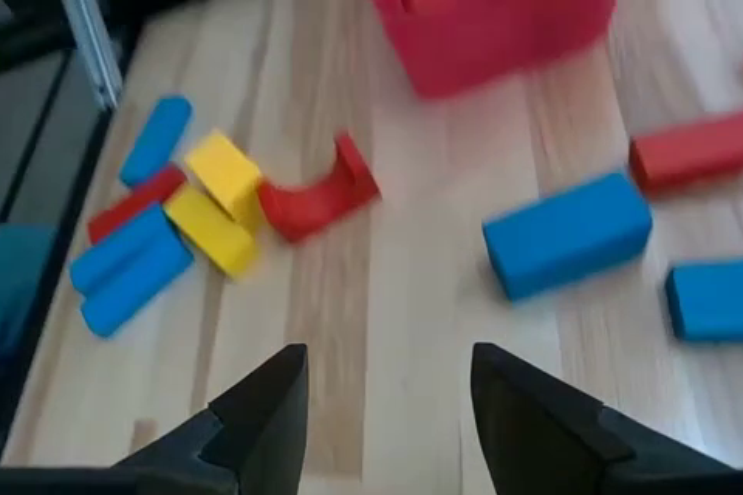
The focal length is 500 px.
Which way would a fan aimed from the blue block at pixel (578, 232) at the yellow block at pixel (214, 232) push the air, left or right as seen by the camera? left
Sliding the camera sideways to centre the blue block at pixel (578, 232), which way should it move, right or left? right
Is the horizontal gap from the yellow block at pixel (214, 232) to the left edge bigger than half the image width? no
